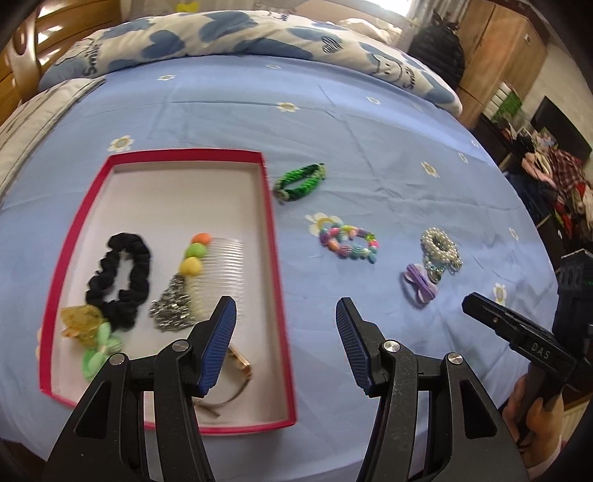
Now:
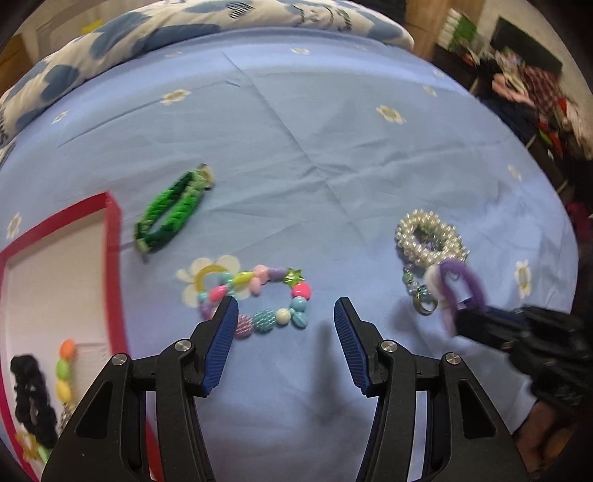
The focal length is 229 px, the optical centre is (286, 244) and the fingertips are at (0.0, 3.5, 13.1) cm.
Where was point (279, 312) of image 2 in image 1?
[364, 249]
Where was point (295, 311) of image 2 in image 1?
[371, 252]
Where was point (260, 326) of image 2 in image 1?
[353, 253]
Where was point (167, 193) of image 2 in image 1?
[299, 171]
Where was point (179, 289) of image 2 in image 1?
[307, 225]
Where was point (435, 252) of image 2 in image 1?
[442, 250]
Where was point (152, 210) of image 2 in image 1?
[288, 177]
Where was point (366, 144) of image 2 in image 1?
[411, 184]
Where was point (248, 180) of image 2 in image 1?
[344, 182]
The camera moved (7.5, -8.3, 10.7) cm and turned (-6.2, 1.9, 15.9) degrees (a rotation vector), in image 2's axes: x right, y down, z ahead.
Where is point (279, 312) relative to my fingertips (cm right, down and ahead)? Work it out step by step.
In image 1: (364, 249)
Lens distortion: small
Corrected for the turn = (364, 249) rotated by (6.2, -1.9, -15.9) degrees = (351, 204)
Shift in y = 204 - 312 = -108 px
Pixels from centre = 204 - 244 = -40 px
Depth = (focal length · move down - pixels from centre · move ahead) / shift = (229 · (-8.3) - (-40) · 10.7) / (-108) = (-1900.7 - (-428)) / (-108) = -1472.7 / (-108) = 13.6 cm
Right of the camera = (x - centre x) · depth / focal length = (279 - 286) · 13.6 / 229 = -0.4 cm
Down from the camera = (y - centre y) · depth / focal length = (312 - 244) · 13.6 / 229 = 4.0 cm
From the fingertips = (right, down, depth) - fingertips = (-0.4, 4.0, 13.6) - (0.0, 3.5, 13.1) = (-0.4, 0.5, 0.5) cm
If I closed now, would that point be between the fingertips? yes
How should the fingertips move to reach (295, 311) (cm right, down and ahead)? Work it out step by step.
In image 1: (371, 252)
Lens distortion: small
Corrected for the turn = (371, 252) rotated by (6.2, -1.9, -15.9) degrees = (359, 205)
Shift in y = 205 - 311 = -106 px
Pixels from centre = 205 - 244 = -39 px
Depth = (focal length · move down - pixels from centre · move ahead) / shift = (229 · (-8.3) - (-39) · 10.7) / (-106) = (-1900.7 - (-417.3)) / (-106) = -1483.4 / (-106) = 14.0 cm
Right of the camera = (x - centre x) · depth / focal length = (295 - 286) · 14.0 / 229 = 0.6 cm
Down from the camera = (y - centre y) · depth / focal length = (311 - 244) · 14.0 / 229 = 4.1 cm
From the fingertips = (right, down, depth) - fingertips = (0.6, 4.1, 14.0) - (0.0, 3.5, 13.1) = (0.6, 0.6, 0.9) cm
If I closed now, would that point be between the fingertips? maybe
